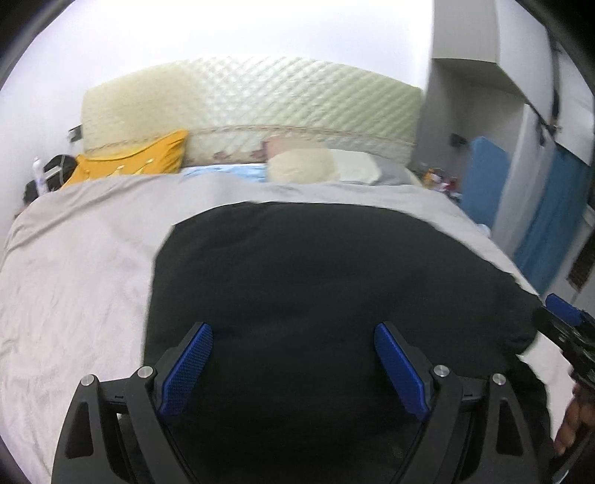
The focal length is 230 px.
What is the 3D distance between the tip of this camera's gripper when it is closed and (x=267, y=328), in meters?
0.02

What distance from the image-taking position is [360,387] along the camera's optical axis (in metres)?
0.10

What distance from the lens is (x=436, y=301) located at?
5.22 inches

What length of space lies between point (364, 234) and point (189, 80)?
3.314ft

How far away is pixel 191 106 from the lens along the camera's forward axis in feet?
2.40

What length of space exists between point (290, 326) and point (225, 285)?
0.05 m

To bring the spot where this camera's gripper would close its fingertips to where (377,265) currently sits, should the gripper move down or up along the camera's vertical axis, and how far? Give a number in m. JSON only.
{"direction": "up", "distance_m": 0.031}

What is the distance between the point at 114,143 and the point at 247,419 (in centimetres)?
120.4

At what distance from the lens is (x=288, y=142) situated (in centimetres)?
82.8

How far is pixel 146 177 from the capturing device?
0.59 metres

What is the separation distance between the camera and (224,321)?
4.79 inches

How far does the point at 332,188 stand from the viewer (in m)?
0.66

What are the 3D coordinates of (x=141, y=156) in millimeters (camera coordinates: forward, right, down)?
(681, -603, -404)

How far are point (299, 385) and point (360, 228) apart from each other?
0.12 metres

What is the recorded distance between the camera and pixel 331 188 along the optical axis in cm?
65.6

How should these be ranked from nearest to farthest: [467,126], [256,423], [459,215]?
[256,423] < [459,215] < [467,126]

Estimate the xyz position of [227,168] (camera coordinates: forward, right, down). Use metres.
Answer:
(0.776, -0.253, -0.338)

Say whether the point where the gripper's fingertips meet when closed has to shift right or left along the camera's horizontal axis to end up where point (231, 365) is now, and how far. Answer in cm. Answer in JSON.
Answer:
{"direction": "left", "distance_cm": 3.3}

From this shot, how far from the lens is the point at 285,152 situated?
30.57 inches

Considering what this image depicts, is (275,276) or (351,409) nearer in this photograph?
(351,409)

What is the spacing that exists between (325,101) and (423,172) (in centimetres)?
67.2

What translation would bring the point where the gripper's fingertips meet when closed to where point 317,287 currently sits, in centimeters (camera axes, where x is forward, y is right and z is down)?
(0.7, 1.4, -1.8)

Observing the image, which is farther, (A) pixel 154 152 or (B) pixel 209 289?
(A) pixel 154 152

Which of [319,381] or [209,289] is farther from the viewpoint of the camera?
[209,289]

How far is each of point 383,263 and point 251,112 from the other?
93.6 centimetres

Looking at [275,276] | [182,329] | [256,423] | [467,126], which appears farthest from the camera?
[467,126]

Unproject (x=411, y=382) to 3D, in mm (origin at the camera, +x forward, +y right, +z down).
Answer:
(70, 44, 47)
